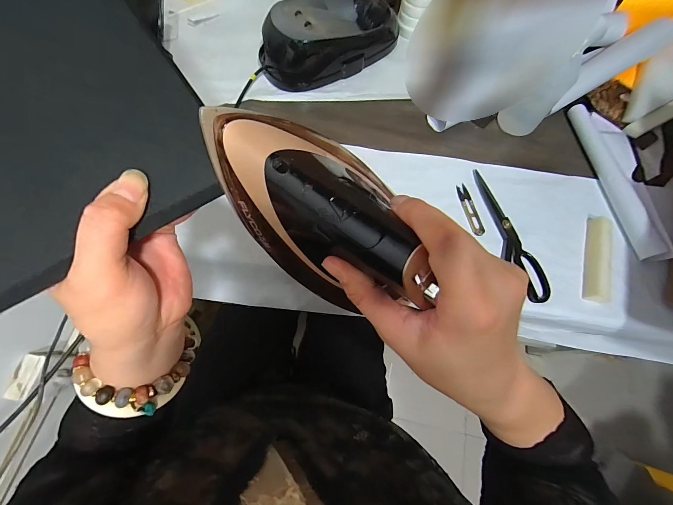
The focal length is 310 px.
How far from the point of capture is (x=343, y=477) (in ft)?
0.818

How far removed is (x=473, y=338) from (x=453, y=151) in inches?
20.70

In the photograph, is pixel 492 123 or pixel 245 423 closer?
pixel 245 423

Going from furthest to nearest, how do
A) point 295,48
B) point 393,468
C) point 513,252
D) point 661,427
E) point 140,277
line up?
point 661,427
point 295,48
point 513,252
point 393,468
point 140,277

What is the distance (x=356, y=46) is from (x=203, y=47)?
32.9 cm

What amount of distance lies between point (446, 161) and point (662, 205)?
0.418 meters

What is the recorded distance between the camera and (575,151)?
1.959 ft

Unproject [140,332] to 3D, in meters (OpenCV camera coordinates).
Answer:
(-0.113, 0.046, 0.179)

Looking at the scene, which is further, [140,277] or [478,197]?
[478,197]

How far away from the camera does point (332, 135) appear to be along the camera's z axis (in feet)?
1.987

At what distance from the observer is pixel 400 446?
0.958 feet

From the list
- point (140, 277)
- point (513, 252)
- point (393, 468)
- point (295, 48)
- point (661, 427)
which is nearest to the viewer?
point (140, 277)

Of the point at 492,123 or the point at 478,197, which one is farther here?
the point at 492,123

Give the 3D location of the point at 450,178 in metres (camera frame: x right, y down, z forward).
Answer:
(0.212, -0.137, 0.567)

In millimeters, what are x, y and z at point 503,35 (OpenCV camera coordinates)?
(307, -400, 563)

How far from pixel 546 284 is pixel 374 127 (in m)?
0.418

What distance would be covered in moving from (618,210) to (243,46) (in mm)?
815

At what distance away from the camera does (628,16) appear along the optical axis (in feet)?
2.071

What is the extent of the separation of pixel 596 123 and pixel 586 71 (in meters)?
0.121

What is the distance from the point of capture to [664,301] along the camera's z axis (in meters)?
0.519

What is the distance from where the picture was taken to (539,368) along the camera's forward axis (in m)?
1.159

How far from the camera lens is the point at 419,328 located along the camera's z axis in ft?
0.570

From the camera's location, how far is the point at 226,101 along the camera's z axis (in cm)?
60.0
